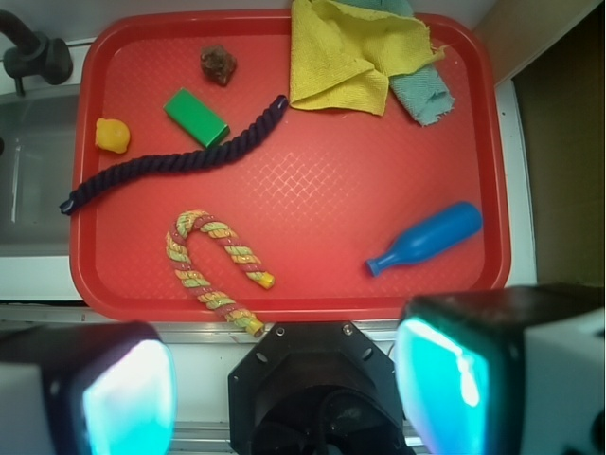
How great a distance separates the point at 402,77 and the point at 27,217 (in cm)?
42.3

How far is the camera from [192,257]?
0.307 meters

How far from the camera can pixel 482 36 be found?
1.026 ft

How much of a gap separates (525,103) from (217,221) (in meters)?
0.353

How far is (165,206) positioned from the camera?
31.0cm

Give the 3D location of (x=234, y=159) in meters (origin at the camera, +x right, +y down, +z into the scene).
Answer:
(-0.054, -0.073, 0.313)

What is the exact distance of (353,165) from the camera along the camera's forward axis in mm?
315

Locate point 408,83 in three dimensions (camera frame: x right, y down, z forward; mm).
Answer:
(124, -152, 312)

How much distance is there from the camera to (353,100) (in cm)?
31.4

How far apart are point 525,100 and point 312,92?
9.22 inches

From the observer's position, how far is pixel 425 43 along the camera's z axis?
0.310 meters

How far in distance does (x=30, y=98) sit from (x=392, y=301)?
449 mm

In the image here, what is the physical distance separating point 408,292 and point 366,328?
5.4 centimetres

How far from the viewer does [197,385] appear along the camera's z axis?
30.4 cm

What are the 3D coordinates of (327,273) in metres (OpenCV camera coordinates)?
(0.038, 0.040, 0.306)

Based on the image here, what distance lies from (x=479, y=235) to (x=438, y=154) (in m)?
0.092

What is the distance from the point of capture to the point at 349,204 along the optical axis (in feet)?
1.023

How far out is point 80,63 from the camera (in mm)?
324
